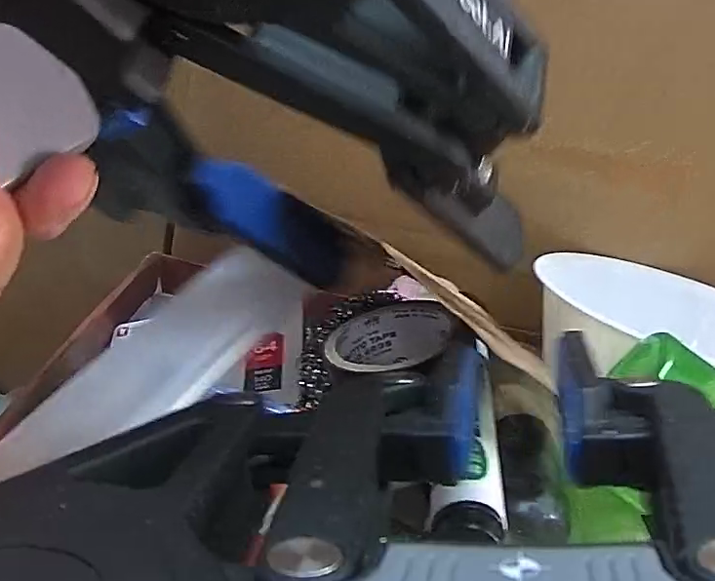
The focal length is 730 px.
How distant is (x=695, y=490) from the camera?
68mm

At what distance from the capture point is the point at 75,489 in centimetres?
7.1

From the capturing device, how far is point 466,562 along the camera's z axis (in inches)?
2.47

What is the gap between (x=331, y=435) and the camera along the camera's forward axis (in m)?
0.087

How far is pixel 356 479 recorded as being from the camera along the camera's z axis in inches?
3.01

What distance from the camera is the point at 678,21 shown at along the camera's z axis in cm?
21.4

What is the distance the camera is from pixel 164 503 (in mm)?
70

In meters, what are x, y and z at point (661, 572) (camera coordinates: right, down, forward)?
(0.026, 0.026, 0.058)

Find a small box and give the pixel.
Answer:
[61,366]

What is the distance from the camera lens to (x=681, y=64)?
0.219 meters
